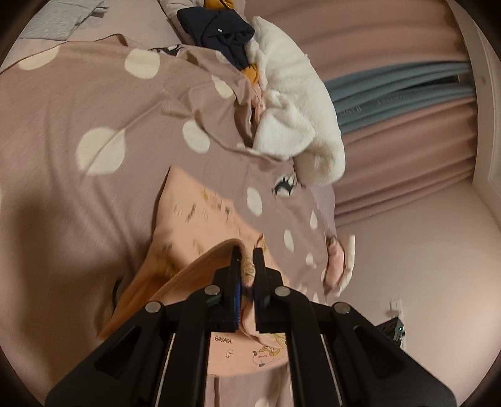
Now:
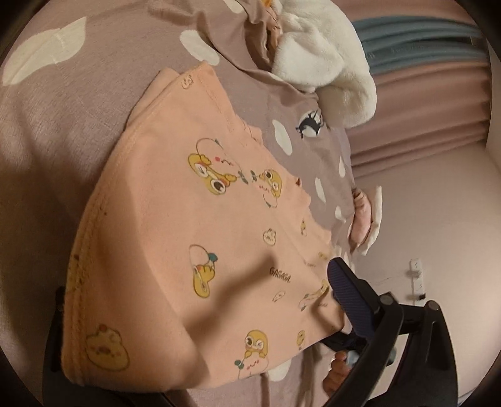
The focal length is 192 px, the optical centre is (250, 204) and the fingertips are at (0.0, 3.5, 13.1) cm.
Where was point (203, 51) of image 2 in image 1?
[198, 139]
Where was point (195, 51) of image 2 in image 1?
[192, 141]
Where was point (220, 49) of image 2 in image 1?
[211, 134]
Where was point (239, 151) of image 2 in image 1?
[210, 222]
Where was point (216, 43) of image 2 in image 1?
[208, 129]
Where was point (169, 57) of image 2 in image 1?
[175, 151]
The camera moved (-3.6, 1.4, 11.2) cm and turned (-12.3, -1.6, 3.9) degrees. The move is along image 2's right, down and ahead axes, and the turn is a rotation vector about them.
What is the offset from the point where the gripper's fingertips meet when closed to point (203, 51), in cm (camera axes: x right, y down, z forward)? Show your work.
Match in image 1: (198, 139)
Lens distortion: too large to triangulate
Depth ~ 16.8 cm
Right of the camera ~ -5.6 cm
Down from the camera ~ -18.1 cm
Offset = (right, down, depth) - fingertips = (-5.6, -18.1, 16.8) - (0.0, 3.5, 13.1) = (-5.6, -21.6, 3.7) cm
Between the fingers? no
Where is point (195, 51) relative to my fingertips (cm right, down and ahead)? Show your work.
Match in image 1: (192, 141)
Lens distortion: too large to triangulate
Depth ~ 15.5 cm
Right of the camera ~ -6.1 cm
Down from the camera ~ -17.0 cm
Offset = (right, down, depth) - fingertips = (-6.1, -17.0, 15.5) - (0.0, 3.5, 13.1) = (-6.1, -20.5, 2.4) cm
Between the fingers? no
